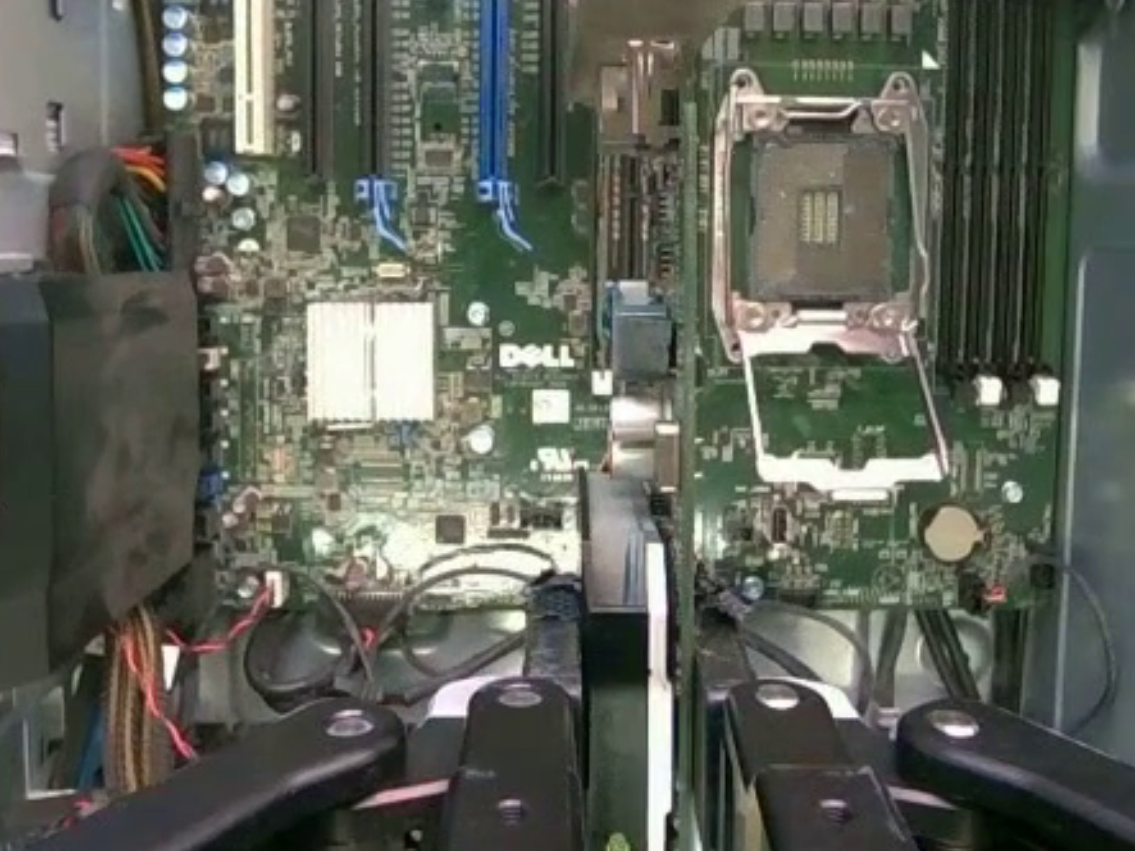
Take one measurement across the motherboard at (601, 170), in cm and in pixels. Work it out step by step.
Real span ~ 30.2 cm
Endpoints: (203, 170), (1064, 170)
Apparent span = 1064 - 203 = 861 px
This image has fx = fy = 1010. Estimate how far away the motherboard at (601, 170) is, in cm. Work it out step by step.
Depth = focal length * real span / apparent span = 1010 * 30.2 / 861 = 35.4 cm
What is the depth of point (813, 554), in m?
0.366
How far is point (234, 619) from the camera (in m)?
0.360
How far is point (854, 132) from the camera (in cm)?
35.5
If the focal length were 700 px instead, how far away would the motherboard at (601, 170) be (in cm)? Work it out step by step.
Depth = focal length * real span / apparent span = 700 * 30.2 / 861 = 24.6 cm
